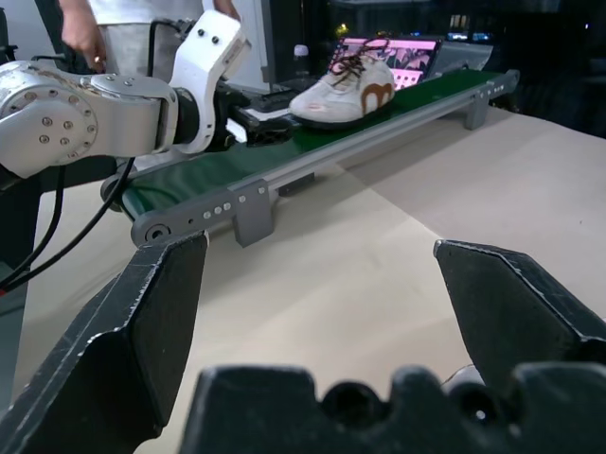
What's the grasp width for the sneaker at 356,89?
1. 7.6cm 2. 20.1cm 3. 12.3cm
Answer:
1. 7.6cm
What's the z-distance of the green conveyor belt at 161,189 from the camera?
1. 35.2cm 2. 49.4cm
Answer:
1. 35.2cm
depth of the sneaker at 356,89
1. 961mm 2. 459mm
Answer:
2. 459mm
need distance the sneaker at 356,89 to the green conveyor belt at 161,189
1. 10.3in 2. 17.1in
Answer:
1. 10.3in
